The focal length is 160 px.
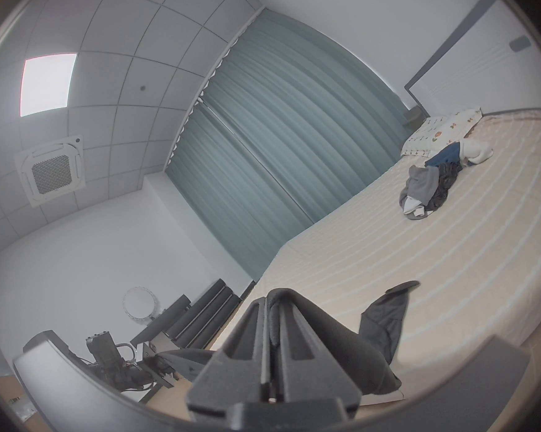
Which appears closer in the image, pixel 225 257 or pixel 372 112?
pixel 372 112

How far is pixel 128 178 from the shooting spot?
2.244m

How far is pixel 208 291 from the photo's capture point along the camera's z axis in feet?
7.531

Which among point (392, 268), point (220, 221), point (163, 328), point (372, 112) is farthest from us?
point (220, 221)

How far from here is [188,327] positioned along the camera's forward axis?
177.2 centimetres

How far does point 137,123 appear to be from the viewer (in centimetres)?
161.1

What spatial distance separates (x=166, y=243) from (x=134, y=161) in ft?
5.090

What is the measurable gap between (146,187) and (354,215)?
3.445 m

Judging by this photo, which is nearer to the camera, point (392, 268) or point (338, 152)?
point (392, 268)

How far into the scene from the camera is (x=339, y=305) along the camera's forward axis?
0.479 m

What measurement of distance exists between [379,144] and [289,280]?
5.358 feet

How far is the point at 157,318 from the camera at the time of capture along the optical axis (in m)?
1.602

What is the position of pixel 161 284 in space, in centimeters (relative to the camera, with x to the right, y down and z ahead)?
(-173.7, 110.0, 214.4)

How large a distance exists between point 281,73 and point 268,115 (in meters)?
0.551

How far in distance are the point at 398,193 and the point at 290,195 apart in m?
1.365

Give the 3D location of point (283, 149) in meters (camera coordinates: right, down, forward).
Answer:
(0.164, -0.805, 1.863)

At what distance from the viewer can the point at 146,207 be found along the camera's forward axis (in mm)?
2630

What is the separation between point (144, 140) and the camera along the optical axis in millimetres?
1957

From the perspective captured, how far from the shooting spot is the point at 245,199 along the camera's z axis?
92.22 inches

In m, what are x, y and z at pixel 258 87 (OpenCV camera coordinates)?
(-0.148, -1.609, 1.680)

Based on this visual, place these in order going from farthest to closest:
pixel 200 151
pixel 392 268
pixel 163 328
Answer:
pixel 200 151, pixel 163 328, pixel 392 268

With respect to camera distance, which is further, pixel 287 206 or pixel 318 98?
pixel 287 206

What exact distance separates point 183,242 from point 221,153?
5.555 ft
